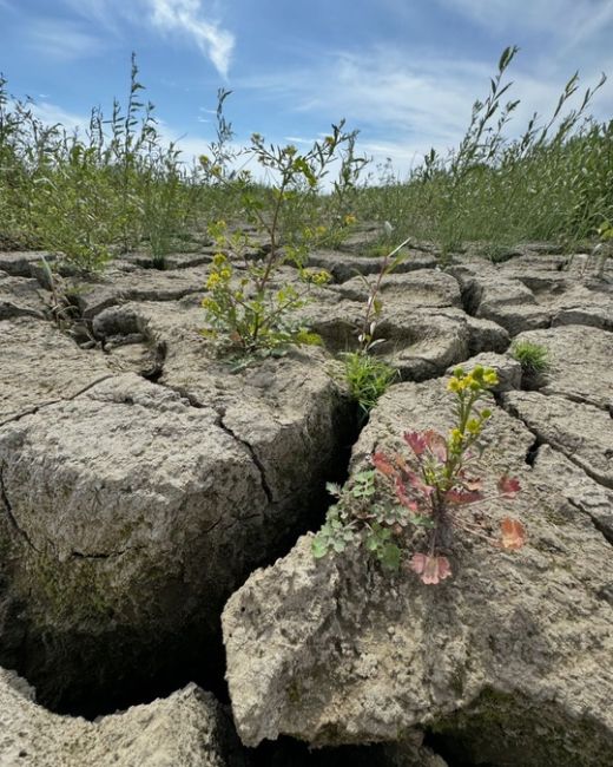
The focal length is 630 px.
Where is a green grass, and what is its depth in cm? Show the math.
Location: (367, 379)
Edges: (361, 352), (373, 407)
Apparent size = √((373 − 361)² + (407 − 352)²) = 56 px
Physical size ≈ 6.1 cm
Distance from the camera = focal length × physical size ÷ apparent size = 630 × 6.1 ÷ 56 = 68.6 cm
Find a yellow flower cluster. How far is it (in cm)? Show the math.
Location: (473, 379)
Edges: (447, 385), (496, 375)
Apparent size = √((496 − 447)² + (385 − 375)²) = 50 px
Physical size ≈ 3.8 cm
Distance from the camera = focal length × physical size ÷ apparent size = 630 × 3.8 ÷ 50 = 47.9 cm
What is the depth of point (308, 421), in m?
0.608
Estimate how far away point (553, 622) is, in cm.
45.3
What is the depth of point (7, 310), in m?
0.789
